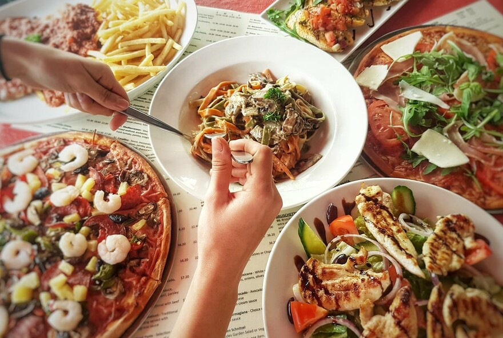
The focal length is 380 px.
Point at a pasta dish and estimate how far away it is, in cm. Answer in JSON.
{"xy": [262, 120], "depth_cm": 52.2}
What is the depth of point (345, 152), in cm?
46.8
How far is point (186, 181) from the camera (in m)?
0.471
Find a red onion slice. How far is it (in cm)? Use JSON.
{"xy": [347, 236], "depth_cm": 41.4}
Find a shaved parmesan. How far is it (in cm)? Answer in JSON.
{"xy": [439, 150], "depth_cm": 41.9}
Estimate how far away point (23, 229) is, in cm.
31.2
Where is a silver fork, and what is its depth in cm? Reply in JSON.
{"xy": [167, 128], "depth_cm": 50.5}
